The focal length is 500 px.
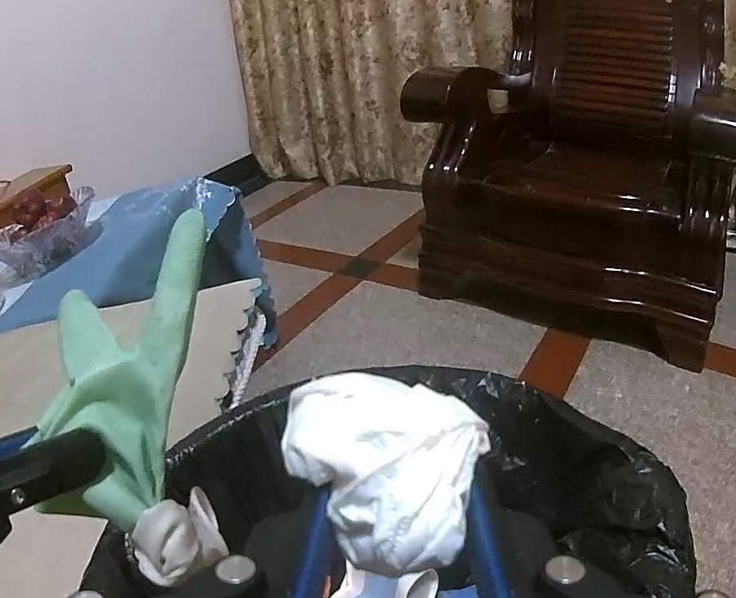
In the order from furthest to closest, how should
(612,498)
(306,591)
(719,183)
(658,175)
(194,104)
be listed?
(194,104)
(658,175)
(719,183)
(612,498)
(306,591)

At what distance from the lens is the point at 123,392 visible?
0.156 m

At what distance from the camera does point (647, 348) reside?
1.094 m

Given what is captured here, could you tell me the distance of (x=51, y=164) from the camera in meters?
1.762

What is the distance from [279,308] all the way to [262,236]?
23.65 inches

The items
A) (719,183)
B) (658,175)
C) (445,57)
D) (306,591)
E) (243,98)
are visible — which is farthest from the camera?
(243,98)

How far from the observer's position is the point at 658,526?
0.662 feet

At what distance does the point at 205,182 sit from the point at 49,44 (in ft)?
4.412

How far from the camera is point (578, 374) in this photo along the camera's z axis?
1.065 m

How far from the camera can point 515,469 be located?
1.069ft

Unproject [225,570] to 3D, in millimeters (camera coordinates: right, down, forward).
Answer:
(-25, 45, 73)

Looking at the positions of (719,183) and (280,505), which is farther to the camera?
(719,183)

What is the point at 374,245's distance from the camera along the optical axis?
1.779 m

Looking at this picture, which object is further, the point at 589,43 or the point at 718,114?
the point at 589,43

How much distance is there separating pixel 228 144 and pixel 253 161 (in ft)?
0.639

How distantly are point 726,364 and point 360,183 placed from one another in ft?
5.970

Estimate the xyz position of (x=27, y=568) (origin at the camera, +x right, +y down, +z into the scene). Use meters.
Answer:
(-0.275, 0.199, 0.284)

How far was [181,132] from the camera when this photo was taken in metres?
2.289

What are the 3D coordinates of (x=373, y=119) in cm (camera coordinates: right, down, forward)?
(1.6, -82.8, 221.2)

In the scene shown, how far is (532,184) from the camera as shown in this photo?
3.743 feet

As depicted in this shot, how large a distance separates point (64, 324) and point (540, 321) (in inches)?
48.12

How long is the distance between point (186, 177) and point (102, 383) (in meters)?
2.465

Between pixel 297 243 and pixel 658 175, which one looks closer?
pixel 658 175
